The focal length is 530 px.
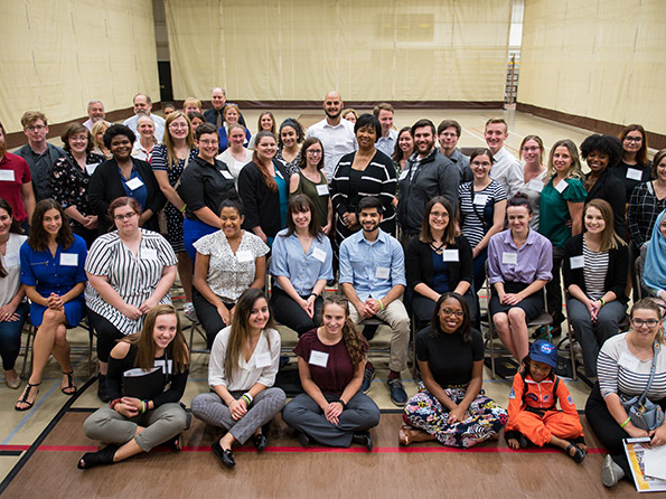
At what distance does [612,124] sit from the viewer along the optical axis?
44.9 feet

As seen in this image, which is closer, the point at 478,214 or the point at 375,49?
the point at 478,214

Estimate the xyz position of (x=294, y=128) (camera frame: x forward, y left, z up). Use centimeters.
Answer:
(522, 37, 120)

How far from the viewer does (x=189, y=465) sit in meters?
3.22

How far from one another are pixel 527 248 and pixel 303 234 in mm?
1773

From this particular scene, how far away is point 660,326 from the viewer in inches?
126

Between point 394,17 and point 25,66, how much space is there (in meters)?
13.2

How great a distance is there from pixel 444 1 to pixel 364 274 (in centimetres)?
1878

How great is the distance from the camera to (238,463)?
3239 mm

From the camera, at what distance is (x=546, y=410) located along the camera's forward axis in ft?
11.0

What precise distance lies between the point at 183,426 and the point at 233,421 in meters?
0.31

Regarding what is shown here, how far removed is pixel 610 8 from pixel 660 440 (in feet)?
45.9

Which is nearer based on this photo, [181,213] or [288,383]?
[288,383]

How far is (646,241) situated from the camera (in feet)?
14.3

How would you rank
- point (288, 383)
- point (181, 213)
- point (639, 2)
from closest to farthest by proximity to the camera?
1. point (288, 383)
2. point (181, 213)
3. point (639, 2)

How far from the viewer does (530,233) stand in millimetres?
4138

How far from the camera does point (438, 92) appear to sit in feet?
69.0

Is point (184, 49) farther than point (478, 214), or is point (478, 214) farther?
point (184, 49)

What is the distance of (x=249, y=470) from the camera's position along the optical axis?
3176 mm

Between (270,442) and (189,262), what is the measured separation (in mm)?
2207

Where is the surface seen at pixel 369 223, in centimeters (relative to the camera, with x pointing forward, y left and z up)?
(403, -28, 20)

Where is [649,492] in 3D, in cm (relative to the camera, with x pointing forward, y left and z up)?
(295, -181, -139)

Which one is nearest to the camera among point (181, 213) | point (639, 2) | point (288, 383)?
point (288, 383)
